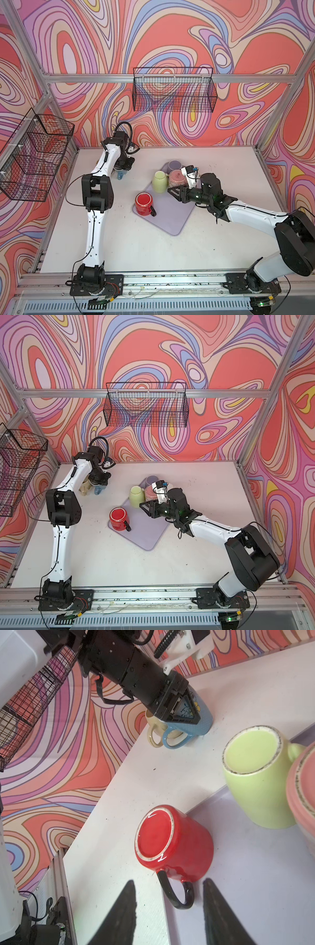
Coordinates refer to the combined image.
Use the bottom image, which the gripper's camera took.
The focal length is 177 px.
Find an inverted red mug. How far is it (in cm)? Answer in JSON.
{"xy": [177, 841], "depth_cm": 21.0}
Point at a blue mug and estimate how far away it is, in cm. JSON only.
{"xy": [204, 721], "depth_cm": 36.8}
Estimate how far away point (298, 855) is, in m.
0.20
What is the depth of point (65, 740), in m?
0.57
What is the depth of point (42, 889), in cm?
57.8
